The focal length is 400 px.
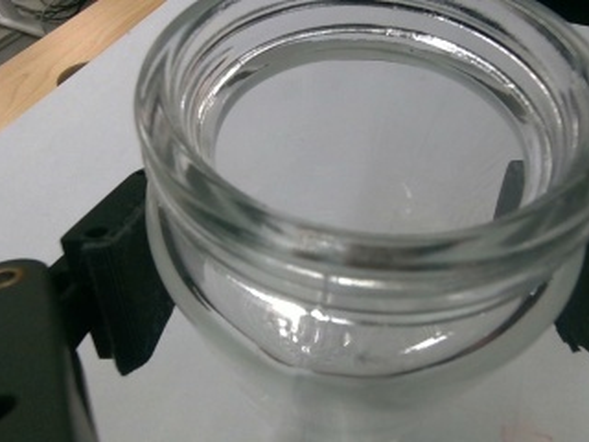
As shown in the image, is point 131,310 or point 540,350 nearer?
point 131,310

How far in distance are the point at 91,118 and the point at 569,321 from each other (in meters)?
0.341

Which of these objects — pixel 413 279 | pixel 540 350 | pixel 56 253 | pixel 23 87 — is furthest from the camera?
pixel 23 87

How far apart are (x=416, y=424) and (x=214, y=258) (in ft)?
0.528

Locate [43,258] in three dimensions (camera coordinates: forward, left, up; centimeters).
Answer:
(25.4, 15.3, -2.3)

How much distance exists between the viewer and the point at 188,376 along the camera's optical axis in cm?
21.0

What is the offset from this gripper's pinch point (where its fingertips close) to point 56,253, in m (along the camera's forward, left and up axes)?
(0.149, 0.159, -0.024)

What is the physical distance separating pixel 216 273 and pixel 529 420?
0.190 meters

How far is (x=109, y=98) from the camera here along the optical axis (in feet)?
1.104

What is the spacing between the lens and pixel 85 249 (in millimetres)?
74

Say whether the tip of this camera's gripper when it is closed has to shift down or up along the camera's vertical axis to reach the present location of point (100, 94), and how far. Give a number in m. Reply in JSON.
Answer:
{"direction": "up", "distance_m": 0.099}

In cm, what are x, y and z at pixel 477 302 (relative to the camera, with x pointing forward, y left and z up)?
(7.4, -3.5, -1.6)

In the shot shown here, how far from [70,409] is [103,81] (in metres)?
0.355

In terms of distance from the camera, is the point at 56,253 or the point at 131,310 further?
the point at 56,253

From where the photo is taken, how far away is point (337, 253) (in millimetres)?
72

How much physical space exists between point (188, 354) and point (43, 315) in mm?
164

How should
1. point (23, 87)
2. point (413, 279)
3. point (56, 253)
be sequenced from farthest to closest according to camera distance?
point (23, 87) → point (56, 253) → point (413, 279)

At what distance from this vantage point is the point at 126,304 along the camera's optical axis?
0.079 metres

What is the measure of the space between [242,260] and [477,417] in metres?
0.175

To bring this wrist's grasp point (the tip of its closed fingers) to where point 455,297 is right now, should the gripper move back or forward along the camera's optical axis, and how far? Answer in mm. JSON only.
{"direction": "back", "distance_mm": 34}

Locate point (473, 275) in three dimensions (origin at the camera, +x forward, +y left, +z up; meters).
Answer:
(0.073, -0.034, -0.010)

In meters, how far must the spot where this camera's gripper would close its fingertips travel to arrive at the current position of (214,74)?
0.069

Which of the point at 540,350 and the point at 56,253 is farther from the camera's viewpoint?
the point at 56,253

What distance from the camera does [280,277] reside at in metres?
0.077

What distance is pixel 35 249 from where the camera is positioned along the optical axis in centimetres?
25.8

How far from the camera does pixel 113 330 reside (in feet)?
0.263

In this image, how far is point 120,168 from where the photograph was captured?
293 mm
